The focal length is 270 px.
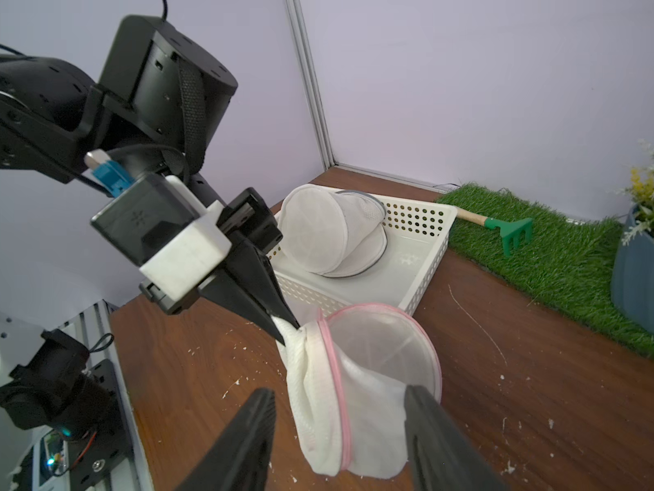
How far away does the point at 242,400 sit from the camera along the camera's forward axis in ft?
1.296

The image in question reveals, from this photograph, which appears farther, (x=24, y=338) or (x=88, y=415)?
(x=88, y=415)

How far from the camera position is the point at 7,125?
6.54 inches

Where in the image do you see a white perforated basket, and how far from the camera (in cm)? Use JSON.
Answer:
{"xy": [416, 221], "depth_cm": 52.4}

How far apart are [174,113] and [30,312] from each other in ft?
2.268

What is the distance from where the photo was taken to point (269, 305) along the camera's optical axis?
199 mm

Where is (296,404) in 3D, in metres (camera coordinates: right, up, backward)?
(-0.020, -0.097, -0.178)

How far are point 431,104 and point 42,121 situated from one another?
627 millimetres

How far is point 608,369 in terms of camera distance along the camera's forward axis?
31.7 cm

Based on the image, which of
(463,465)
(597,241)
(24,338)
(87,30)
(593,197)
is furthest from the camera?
(87,30)

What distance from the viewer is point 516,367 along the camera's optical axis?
0.344 m

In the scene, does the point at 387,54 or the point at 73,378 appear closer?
the point at 73,378

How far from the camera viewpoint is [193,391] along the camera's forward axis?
0.426m

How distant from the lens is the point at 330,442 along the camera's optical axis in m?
0.169

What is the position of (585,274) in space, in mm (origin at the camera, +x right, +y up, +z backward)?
(376, -39, -397)

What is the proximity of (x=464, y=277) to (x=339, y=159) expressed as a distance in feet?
1.962

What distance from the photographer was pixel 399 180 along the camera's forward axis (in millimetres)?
782

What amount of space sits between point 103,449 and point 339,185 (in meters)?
0.709
